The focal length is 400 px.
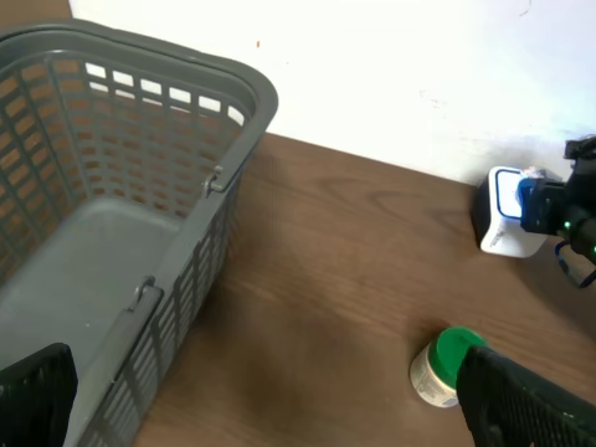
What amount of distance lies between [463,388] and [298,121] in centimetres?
69.6

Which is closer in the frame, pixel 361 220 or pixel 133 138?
pixel 133 138

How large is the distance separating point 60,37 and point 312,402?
0.50m

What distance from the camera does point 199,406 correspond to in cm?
45.2

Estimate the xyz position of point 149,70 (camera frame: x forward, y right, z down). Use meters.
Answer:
(0.418, -0.159, -0.164)

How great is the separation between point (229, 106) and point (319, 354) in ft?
1.06

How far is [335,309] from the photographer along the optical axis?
0.56m

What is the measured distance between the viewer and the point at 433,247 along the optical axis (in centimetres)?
65.8

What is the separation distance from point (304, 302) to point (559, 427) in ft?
1.64

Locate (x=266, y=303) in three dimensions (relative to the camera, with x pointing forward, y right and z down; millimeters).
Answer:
(550, -45, 109)

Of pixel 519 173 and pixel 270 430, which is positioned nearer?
pixel 270 430

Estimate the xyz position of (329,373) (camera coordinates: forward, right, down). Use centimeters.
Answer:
(50.4, 3.8, 18.6)

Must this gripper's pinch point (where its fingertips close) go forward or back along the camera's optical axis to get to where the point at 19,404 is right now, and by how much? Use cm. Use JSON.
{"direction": "back", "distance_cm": 2.4}

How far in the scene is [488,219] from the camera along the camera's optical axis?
25.40 inches

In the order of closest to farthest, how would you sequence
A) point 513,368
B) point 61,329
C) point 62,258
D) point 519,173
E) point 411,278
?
point 513,368, point 61,329, point 62,258, point 411,278, point 519,173

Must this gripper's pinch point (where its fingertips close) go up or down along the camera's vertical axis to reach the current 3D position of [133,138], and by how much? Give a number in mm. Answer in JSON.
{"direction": "up", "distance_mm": 141}

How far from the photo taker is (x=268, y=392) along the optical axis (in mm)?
476

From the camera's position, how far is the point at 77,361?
447 millimetres

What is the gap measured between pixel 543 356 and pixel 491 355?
57.6 centimetres

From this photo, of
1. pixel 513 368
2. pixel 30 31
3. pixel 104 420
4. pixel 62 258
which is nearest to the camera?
pixel 513 368

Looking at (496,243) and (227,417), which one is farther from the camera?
(496,243)

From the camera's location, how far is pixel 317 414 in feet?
1.54

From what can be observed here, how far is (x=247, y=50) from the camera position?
676 millimetres

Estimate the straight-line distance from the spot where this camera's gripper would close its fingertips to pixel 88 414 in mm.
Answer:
141

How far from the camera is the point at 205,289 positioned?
18.80 inches

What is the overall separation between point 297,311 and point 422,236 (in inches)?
10.00

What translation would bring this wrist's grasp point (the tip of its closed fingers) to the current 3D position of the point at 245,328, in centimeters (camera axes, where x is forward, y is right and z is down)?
(42.8, -6.1, 10.3)
